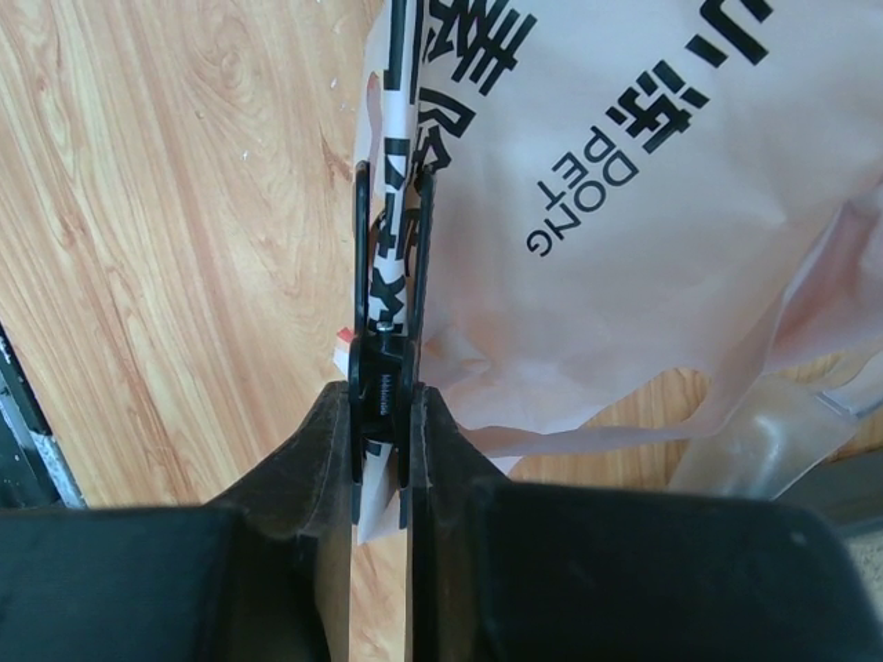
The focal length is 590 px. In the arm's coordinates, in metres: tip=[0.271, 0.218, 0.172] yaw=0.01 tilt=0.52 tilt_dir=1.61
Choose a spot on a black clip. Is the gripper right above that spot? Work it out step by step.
Black clip: pixel (385, 352)
Going straight down, the gripper lands at: (374, 253)
Error right in the image ≈ 0.008 m
Error up in the image ≈ 0.016 m (measured parallel to the ground, though from here the point appears below the landing spot)
Image right, in the arm's axes = (cos(yaw), sin(yaw)) = (cos(0.01), sin(0.01)) = (1.000, 0.010)
Image up, in the arm's axes = (-sin(yaw), cos(yaw)) = (-0.010, 1.000)
Move = error right × image right + error up × image up = 0.008 × (1.000, 0.010) + 0.016 × (-0.010, 1.000) = (0.008, 0.016) m
Target = tip + move = (0.271, 0.218) + (0.008, 0.016) = (0.279, 0.234) m
Length of the move = √(0.008² + 0.016²) = 0.018 m
Lined up (within 0.02 m)? 0.018 < 0.02, so yes
